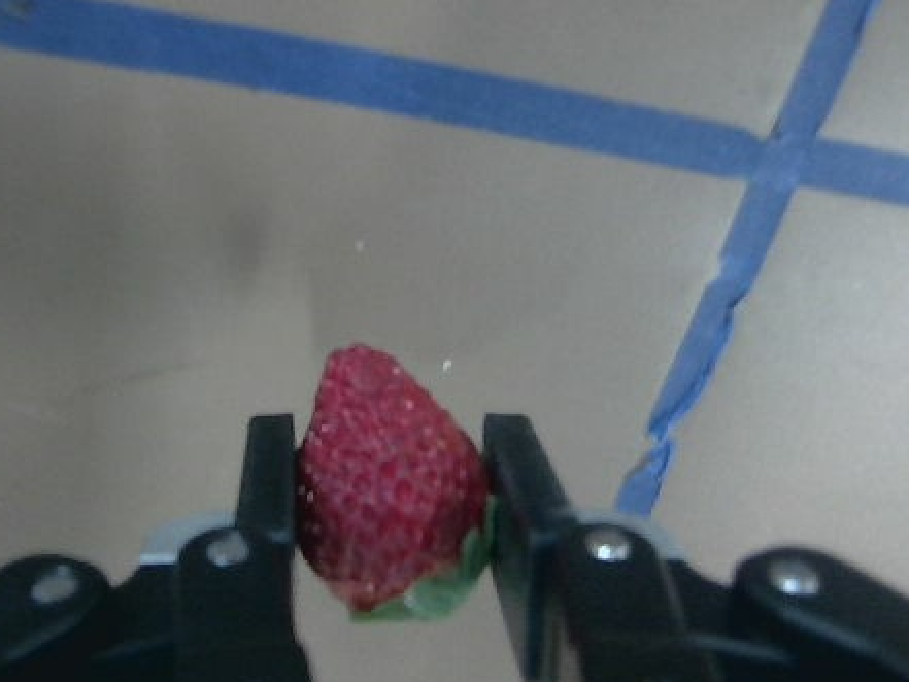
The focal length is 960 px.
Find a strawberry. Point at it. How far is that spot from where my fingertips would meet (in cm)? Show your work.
Where the fingertips would meet: at (390, 478), depth ≈ 15.9 cm
Strawberry: at (388, 481), depth ≈ 13.9 cm
Ahead = object depth - fingertip depth = 13.9 - 15.9 = -2.0 cm
Right of the fingertips ≈ -0.2 cm
Down from the fingertips ≈ -0.4 cm
Total distance = sqrt(ahead^2 + right^2 + down^2) = sqrt((-2.0)^2 + (-0.2)^2 + (-0.4)^2) = 2.0 cm
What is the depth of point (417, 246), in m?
0.177
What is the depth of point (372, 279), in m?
0.179
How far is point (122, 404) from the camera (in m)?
0.182
